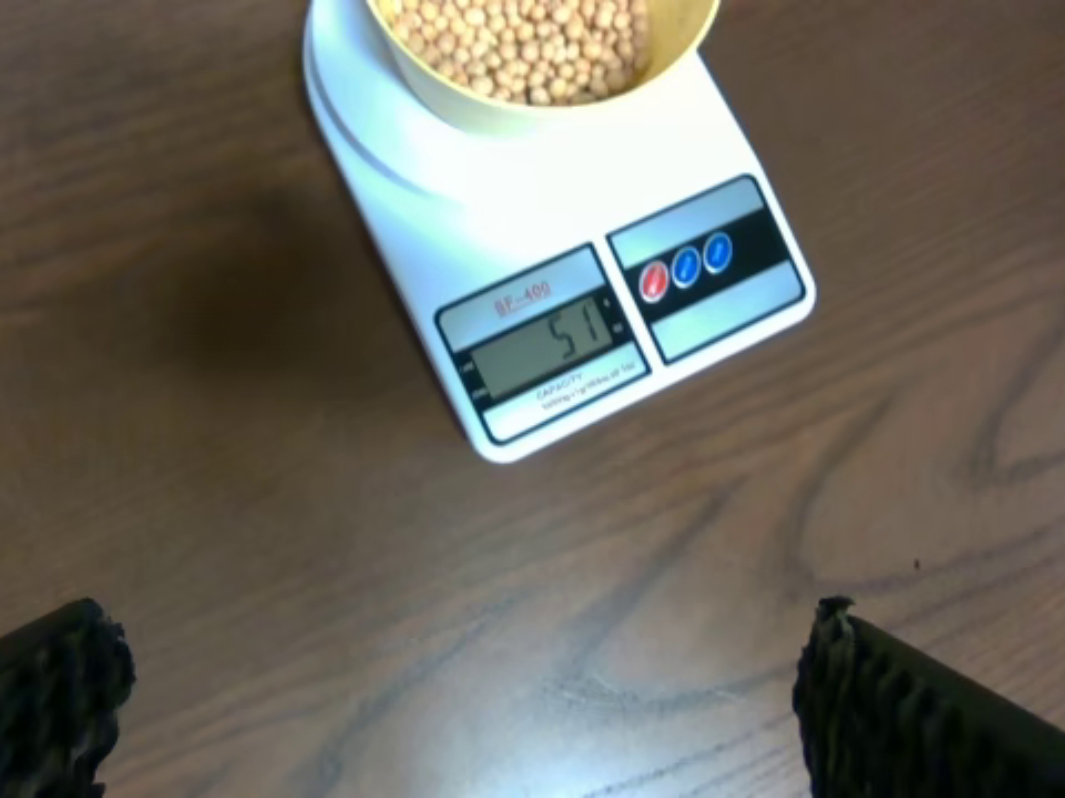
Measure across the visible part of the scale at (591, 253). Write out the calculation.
Actual size ≈ 15.1 cm
Opposite edges: (379, 247), (715, 87)
Size in pixels = √((715 - 379)² + (247 - 87)²) = 372 px
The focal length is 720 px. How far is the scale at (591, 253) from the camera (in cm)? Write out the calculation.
Distance = focal length · actual size / size in pixels = 720 · 15.1 / 372 = 29.2 cm
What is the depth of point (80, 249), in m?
0.280
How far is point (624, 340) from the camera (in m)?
0.273
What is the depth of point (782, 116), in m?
0.315
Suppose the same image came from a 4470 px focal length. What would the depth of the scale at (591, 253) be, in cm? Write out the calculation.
Distance = focal length · actual size / size in pixels = 4470 · 15.1 / 372 = 181.4 cm
